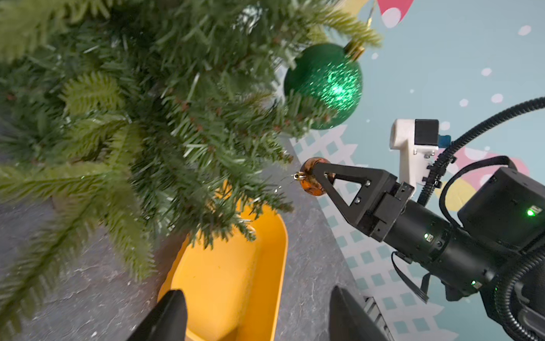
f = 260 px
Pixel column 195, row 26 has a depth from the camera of 107 mm.
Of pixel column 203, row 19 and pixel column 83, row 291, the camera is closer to pixel column 203, row 19.
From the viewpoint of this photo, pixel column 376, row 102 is 715 mm away.
